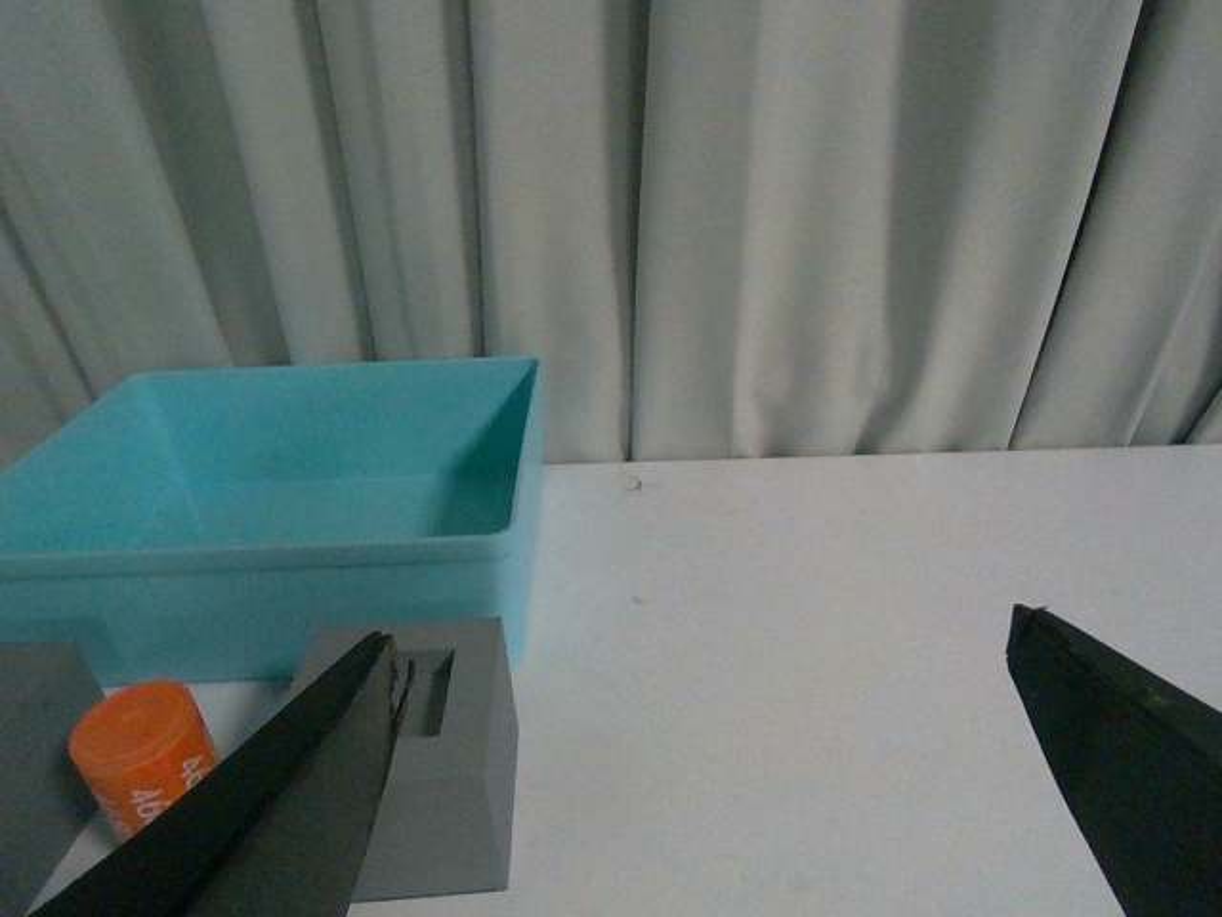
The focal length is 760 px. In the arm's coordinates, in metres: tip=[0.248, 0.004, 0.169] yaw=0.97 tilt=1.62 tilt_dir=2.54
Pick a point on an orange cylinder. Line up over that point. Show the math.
Orange cylinder: pixel (142, 746)
Going straight down, the gripper lands: below the picture
Gap right in the picture ≈ -0.201 m
Gap up in the picture ≈ 0.136 m
Picture right, in the arm's axes = (cos(yaw), sin(yaw)) = (cos(0.97), sin(0.97)) = (0.565, 0.825)
Picture up, in the arm's axes = (-sin(yaw), cos(yaw)) = (-0.825, 0.565)
Move = gap right × picture right + gap up × picture up = -0.201 × (0.565, 0.825) + 0.136 × (-0.825, 0.565) = (-0.226, -0.089) m
Goal = tip + move = (0.248, 0.004) + (-0.226, -0.089) = (0.022, -0.085) m
Length of the move = √((-0.226)² + (-0.089)²) = 0.243 m
Lined up before moving (within 0.02 m)? 0.243 ≥ 0.02, so no
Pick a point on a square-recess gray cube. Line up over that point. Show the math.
Square-recess gray cube: pixel (48, 686)
Going straight down, the gripper lands: below the picture
Gap right in the picture ≈ -0.263 m
Gap up in the picture ≈ 0.172 m
Picture right, in the arm's axes = (cos(yaw), sin(yaw)) = (cos(0.97), sin(0.97)) = (0.565, 0.825)
Picture up, in the arm's axes = (-sin(yaw), cos(yaw)) = (-0.825, 0.565)
Move = gap right × picture right + gap up × picture up = -0.263 × (0.565, 0.825) + 0.172 × (-0.825, 0.565) = (-0.290, -0.120) m
Goal = tip + move = (0.248, 0.004) + (-0.290, -0.120) = (-0.042, -0.116) m
Length of the move = √((-0.290)² + (-0.120)²) = 0.314 m
Lined up before moving (within 0.02 m)? 0.314 ≥ 0.02, so no
